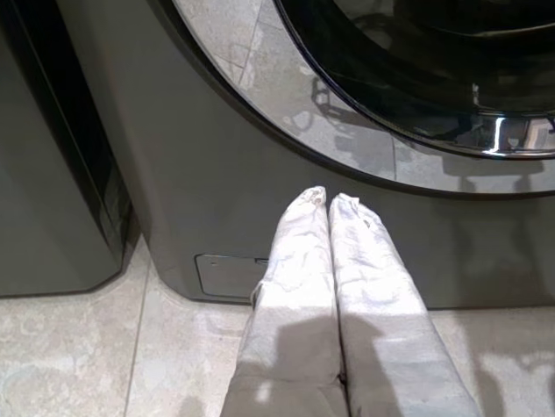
Q: Give me the range from the camera to the spot at pixel <24, 96>.
A: approximately 48.7 cm
Q: Quick one: depth of the spot at pixel <45, 388>?
A: approximately 72.5 cm
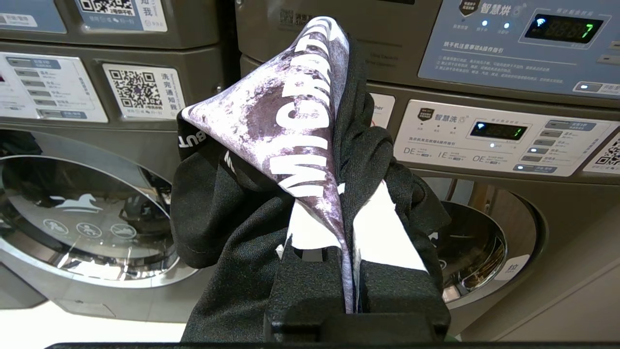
Q: Give me the range from the camera to the spot at pixel <165, 233>.
A: approximately 73.3 cm
Q: Quick one: depth of the spot at pixel <372, 21>?
A: approximately 34.1 cm
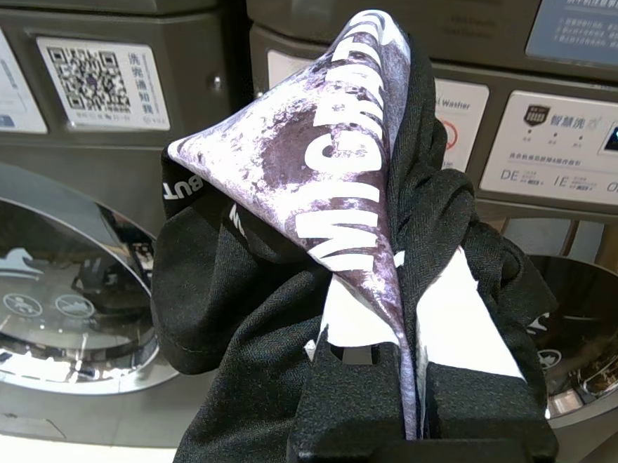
Q: Give me the range from the camera to the spot at pixel <157, 113>.
A: approximately 46.9 cm
Q: Quick one: depth of the spot at pixel <20, 391>?
A: approximately 93.8 cm
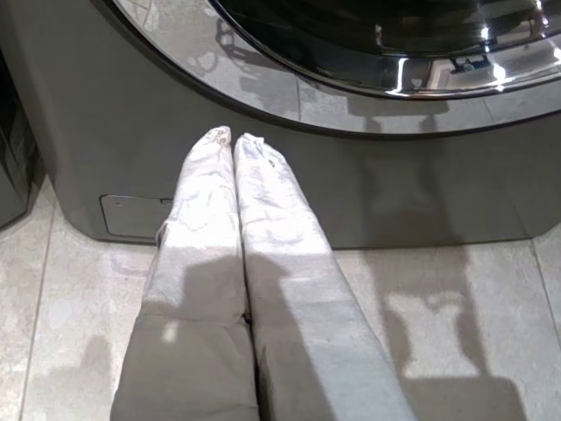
Q: Give me the range from the camera to the spot at pixel <357, 104>.
A: approximately 48.4 cm
Q: Quick one: depth of the spot at pixel <459, 68>?
A: approximately 47.7 cm
